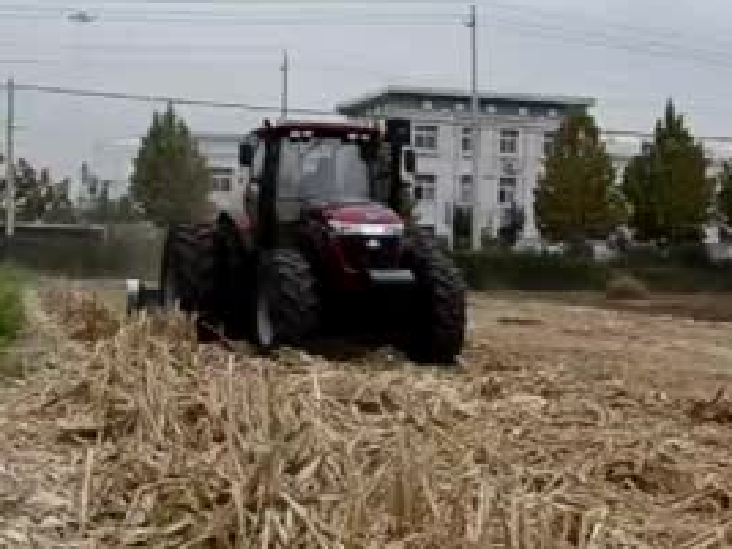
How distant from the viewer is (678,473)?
577cm

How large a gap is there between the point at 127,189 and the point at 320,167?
48.8 m

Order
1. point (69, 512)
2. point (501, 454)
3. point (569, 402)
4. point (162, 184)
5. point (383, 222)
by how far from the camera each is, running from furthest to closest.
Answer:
point (162, 184)
point (383, 222)
point (569, 402)
point (501, 454)
point (69, 512)

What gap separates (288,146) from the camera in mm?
12223

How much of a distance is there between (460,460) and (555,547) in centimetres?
153

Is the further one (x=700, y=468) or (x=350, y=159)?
(x=350, y=159)

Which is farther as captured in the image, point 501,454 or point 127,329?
point 127,329

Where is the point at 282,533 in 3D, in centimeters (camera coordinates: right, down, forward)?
(-26, 81, 437)

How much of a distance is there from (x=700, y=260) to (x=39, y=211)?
30684mm

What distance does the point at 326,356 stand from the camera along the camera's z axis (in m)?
11.9

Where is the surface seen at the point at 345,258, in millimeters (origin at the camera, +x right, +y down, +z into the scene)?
(-159, -130, 11136)

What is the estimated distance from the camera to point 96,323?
43.7ft

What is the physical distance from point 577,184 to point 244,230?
4552cm

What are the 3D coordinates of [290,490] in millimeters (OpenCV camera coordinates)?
(-264, 764, 4968)

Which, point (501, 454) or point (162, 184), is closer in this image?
point (501, 454)

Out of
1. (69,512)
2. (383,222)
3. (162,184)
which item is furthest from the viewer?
(162,184)

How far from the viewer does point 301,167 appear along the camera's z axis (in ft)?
40.1

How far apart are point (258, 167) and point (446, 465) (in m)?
7.16

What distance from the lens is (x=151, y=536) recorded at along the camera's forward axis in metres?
4.74

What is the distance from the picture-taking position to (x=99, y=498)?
540cm

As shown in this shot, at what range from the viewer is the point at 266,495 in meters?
4.81

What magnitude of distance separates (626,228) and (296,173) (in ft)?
159

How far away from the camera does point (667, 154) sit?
56.5m
